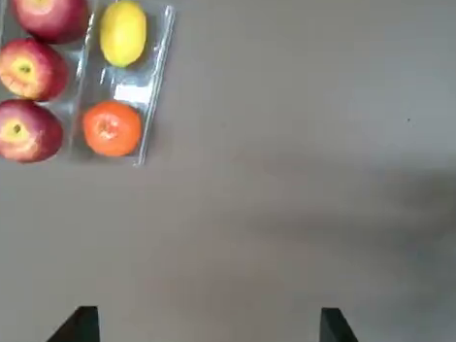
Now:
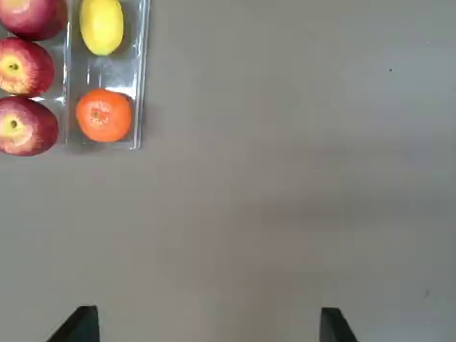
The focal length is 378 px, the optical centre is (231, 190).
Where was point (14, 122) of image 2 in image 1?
[17, 127]
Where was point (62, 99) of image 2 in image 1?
[71, 107]
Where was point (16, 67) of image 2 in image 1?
[27, 69]
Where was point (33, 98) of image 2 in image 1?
[41, 103]
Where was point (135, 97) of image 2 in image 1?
[146, 113]
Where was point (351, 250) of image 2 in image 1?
[346, 295]
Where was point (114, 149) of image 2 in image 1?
[118, 162]
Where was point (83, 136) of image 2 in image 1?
[88, 148]
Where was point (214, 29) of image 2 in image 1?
[237, 55]
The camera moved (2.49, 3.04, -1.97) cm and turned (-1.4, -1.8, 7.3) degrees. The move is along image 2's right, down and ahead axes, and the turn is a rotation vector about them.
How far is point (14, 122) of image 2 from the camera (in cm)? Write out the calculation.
Same point in image 1: (17, 127)
Lens distortion: small
Without the rotation = (17, 127) rotated by (1.4, 1.8, -7.3) degrees = (25, 145)
Shift in y = 145 - 122 = 23 px
Pixels from centre = 145 - 190 = -45 px
Depth = (focal length * move down - pixels from centre * move ahead) / shift = (378 * 3.04 - (-45) * (-1.97)) / 23 = (1149.12 - 88.65) / 23 = 1060.47 / 23 = 46.1 cm
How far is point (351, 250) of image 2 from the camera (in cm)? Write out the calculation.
Same point in image 1: (346, 295)
Lens distortion: small
Without the rotation = (346, 295) rotated by (1.4, 1.8, -7.3) degrees = (370, 270)
Shift in y = 270 - 250 = 20 px
Pixels from centre = 270 - 190 = 80 px
Depth = (focal length * move down - pixels from centre * move ahead) / shift = (378 * 3.04 - 80 * (-1.97)) / 20 = (1149.12 - (-157.6)) / 20 = 1306.72 / 20 = 65.3 cm
